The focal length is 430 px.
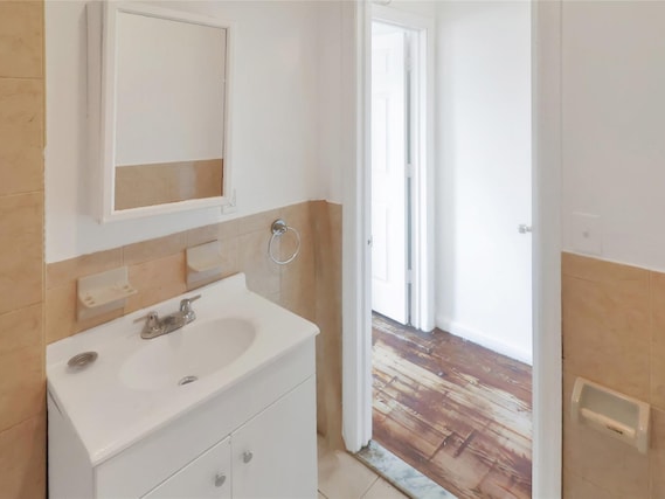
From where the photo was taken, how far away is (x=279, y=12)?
64.0 inches

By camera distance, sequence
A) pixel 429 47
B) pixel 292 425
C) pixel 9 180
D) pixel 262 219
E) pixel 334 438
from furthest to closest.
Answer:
pixel 429 47
pixel 334 438
pixel 262 219
pixel 292 425
pixel 9 180

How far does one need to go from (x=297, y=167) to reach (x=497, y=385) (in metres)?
1.67

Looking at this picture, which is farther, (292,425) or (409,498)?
(409,498)

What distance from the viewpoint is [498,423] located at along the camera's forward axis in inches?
82.0

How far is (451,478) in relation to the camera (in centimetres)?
177

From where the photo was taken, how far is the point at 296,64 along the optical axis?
1722 millimetres

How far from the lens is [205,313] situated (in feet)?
4.77

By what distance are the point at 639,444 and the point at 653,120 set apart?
809mm

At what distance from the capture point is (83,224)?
118 cm

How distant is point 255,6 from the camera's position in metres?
1.54

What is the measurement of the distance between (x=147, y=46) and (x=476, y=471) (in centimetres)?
198

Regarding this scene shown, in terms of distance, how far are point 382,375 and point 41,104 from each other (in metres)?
2.10

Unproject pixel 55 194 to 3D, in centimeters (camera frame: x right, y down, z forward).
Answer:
(-71, -14, 112)

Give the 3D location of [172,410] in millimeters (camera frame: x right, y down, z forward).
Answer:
(-355, 358, 961)

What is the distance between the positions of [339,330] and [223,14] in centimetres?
130

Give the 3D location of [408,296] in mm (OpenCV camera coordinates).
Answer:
(548, 336, 3048)

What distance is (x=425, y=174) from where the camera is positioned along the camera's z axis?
278cm

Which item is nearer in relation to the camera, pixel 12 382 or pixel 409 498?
pixel 12 382

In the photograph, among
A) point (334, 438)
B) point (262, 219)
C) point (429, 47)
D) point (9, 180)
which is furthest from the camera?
point (429, 47)

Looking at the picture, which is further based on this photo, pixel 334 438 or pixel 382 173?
pixel 382 173

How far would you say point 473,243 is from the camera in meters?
2.74

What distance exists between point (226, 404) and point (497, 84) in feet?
7.44
